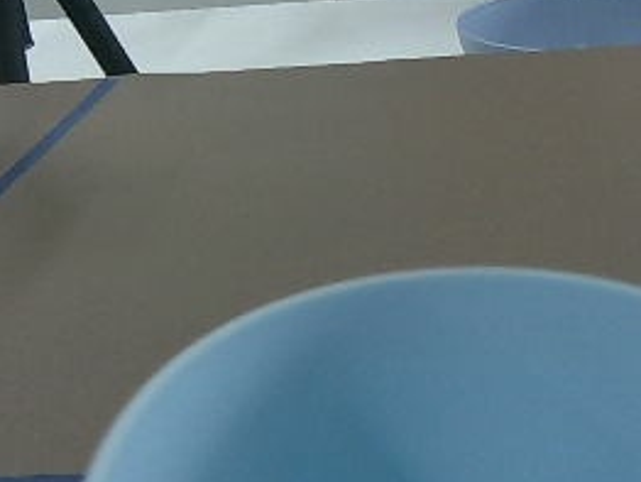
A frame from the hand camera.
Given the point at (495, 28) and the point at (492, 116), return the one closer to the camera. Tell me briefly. the point at (492, 116)
